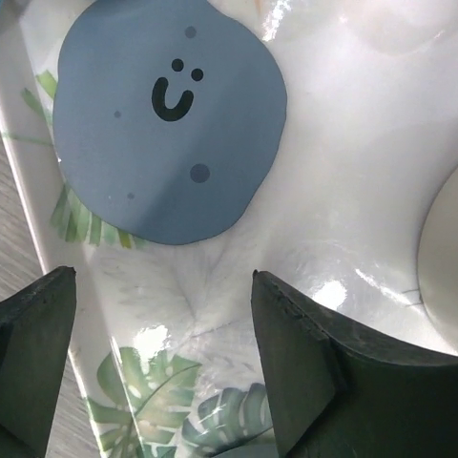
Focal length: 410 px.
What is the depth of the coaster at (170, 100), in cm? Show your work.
Actual size ≈ 8.3 cm
Edges: (54, 113), (282, 128)
Size in pixels = √((282 − 54)² + (128 − 113)²) = 228 px
Distance from the camera = focal length × actual size ÷ size in pixels = 410 × 8.3 ÷ 228 = 14.9 cm
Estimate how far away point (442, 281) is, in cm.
13.2
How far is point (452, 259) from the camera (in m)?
0.127
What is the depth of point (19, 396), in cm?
9.5
